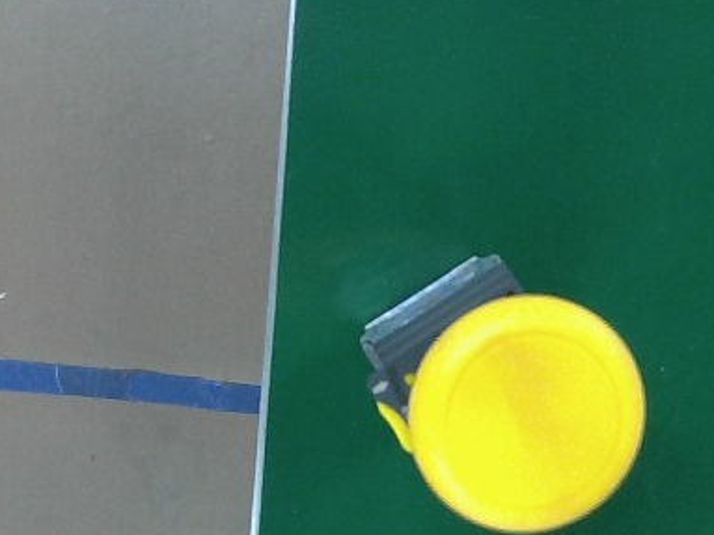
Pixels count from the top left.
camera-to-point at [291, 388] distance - 20.9 cm
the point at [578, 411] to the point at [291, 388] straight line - 7.8 cm
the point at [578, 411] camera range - 15.5 cm
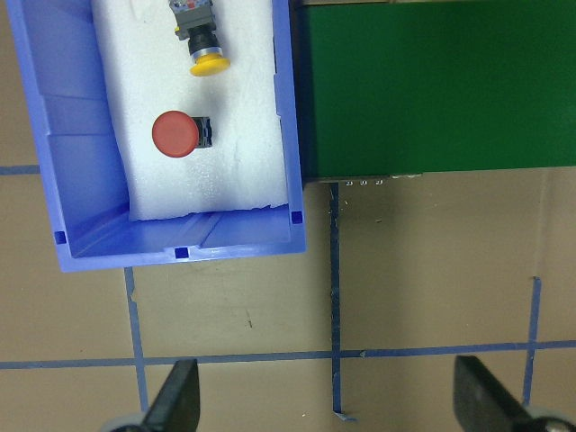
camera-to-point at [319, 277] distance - 49.0 cm
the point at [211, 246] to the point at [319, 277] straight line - 18.5 cm
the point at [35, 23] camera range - 31.5 cm
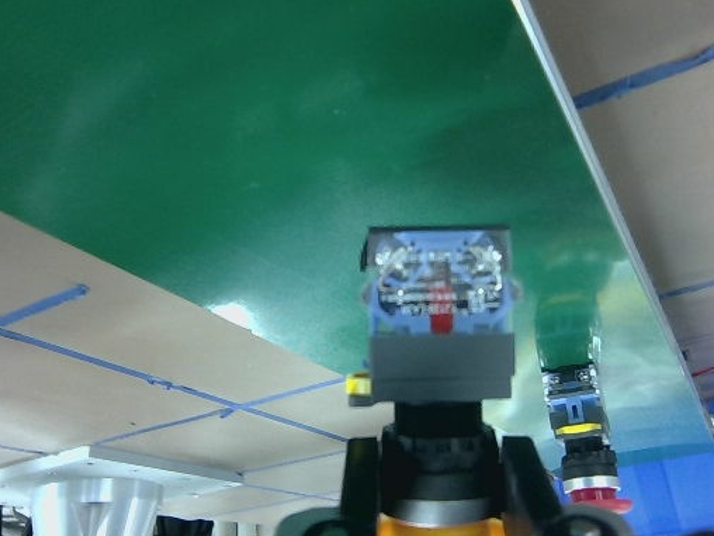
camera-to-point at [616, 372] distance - 37.2 cm
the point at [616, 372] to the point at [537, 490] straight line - 26.9 cm
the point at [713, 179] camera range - 32.6 cm
